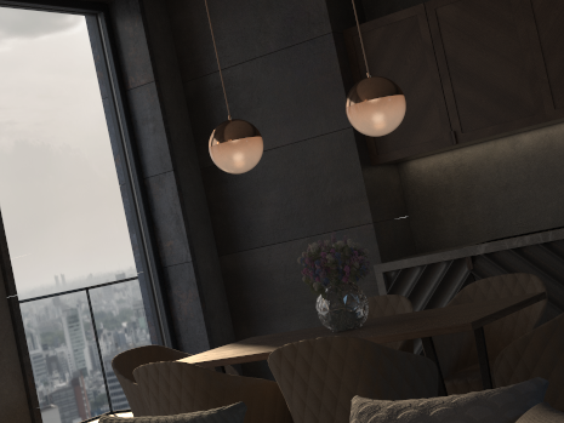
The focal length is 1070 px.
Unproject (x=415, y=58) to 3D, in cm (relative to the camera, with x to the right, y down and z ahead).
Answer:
(80, -92, 647)

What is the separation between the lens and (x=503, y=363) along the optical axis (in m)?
3.78

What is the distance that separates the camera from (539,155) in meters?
6.47

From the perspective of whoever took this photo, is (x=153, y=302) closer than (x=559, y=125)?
No

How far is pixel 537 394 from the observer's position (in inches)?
97.5

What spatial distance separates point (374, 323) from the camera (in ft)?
14.8

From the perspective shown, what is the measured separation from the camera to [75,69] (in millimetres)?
6768

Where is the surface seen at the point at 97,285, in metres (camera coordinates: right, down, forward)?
(-1.14, 0.46, 6.55)

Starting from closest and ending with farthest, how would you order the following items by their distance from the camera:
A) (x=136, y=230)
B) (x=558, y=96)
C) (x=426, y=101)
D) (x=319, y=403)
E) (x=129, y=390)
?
(x=319, y=403)
(x=129, y=390)
(x=558, y=96)
(x=426, y=101)
(x=136, y=230)

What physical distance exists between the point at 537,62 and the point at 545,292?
2.10 m

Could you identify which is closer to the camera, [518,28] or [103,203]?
[518,28]

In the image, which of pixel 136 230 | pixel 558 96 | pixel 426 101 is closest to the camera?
pixel 558 96

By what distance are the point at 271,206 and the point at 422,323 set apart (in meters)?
2.97

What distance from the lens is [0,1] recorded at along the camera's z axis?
248 inches

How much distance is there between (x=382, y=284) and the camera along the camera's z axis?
6.42 m

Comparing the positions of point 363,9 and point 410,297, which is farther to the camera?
point 363,9

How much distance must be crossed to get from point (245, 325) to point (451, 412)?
4678mm

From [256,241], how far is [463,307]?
278 centimetres

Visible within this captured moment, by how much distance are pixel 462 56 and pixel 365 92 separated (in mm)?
2267

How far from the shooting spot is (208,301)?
699cm

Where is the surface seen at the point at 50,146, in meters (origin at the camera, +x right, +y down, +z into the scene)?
(-1.41, -0.40, 6.44)

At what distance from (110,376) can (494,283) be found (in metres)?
2.64

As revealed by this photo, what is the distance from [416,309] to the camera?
6.35 metres
